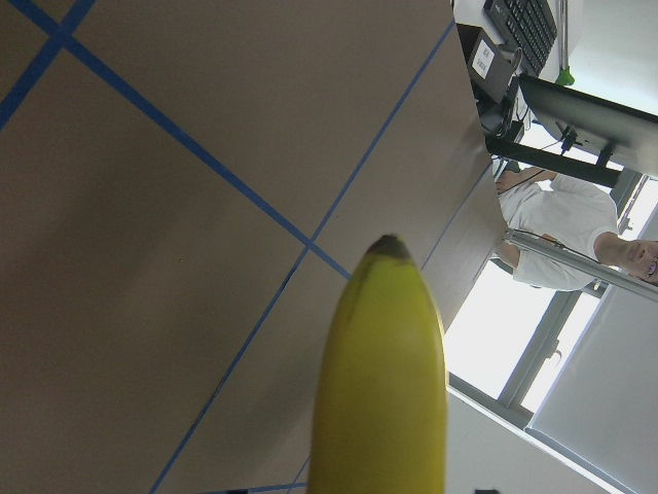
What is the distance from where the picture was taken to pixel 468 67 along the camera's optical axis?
0.888 metres

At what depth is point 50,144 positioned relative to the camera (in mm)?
356

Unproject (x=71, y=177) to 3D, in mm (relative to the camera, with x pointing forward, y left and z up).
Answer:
(378, 204, 57)

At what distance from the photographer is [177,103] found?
42.1cm

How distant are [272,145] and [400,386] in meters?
0.451

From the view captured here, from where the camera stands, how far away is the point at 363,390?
11.1cm

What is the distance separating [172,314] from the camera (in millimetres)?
520

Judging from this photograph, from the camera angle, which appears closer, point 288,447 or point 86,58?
point 86,58

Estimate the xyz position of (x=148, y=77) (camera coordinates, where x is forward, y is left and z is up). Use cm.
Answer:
(39.2, 14.8, 14.1)

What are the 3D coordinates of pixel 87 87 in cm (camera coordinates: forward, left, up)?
(36.0, 18.2, 12.2)

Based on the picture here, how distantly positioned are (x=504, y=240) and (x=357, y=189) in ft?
2.662

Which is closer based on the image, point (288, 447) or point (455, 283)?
point (288, 447)

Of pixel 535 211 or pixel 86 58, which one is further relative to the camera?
pixel 535 211

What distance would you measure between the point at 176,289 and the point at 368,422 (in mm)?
435

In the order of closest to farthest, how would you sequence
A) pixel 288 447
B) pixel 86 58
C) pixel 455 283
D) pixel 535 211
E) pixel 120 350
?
pixel 86 58, pixel 120 350, pixel 288 447, pixel 455 283, pixel 535 211

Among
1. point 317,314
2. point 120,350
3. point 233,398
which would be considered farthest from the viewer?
point 317,314

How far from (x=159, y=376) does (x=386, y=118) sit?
0.448m

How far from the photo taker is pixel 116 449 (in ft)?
1.764

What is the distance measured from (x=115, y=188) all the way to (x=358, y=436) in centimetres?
36.7

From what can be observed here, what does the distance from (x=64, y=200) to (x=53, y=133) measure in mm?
54

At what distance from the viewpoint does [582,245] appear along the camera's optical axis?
80.24 inches

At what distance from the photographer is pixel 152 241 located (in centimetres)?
46.1

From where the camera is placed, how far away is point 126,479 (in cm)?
57.1
